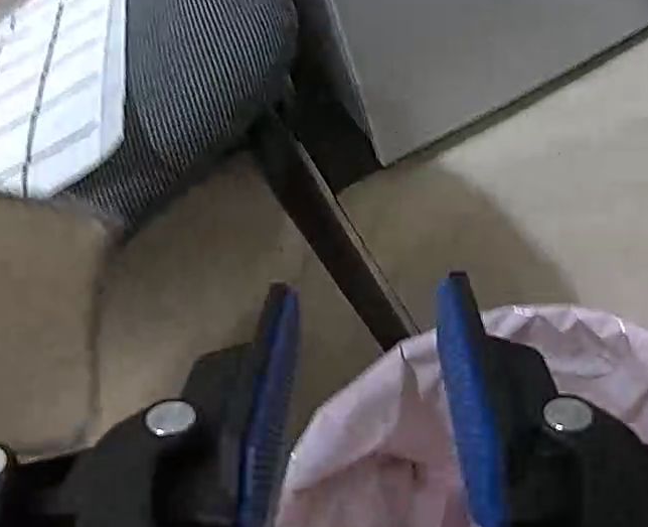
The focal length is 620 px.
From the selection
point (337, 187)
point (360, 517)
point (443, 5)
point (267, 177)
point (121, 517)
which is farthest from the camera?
point (337, 187)

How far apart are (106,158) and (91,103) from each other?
0.044 meters

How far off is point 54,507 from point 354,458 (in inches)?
11.21

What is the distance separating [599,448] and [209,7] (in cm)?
27.2

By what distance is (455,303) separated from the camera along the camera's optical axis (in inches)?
4.47

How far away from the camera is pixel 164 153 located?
0.779 ft

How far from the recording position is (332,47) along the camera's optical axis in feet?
2.215

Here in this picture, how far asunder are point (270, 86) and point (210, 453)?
20.7 cm

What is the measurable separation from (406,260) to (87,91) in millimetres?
531

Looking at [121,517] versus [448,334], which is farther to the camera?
[448,334]

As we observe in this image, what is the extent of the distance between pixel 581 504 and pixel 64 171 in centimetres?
22.5

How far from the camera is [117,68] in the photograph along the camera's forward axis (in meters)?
0.265

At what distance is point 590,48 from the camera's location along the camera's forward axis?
79.9 cm

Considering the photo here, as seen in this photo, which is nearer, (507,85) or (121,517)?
(121,517)

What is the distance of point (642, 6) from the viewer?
0.780m

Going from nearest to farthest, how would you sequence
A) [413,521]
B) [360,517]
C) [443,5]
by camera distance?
[360,517] → [413,521] → [443,5]

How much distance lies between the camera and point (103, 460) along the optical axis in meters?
0.076

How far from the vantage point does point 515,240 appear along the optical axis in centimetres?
71.5

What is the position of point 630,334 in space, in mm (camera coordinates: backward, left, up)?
(-328, -175, -47)

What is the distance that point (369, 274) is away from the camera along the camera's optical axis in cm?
33.7

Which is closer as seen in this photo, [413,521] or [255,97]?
[255,97]

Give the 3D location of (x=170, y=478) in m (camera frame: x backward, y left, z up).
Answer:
(-0.078, 0.020, -0.029)

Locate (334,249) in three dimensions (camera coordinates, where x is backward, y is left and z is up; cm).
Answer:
(-31.5, -0.5, 0.7)
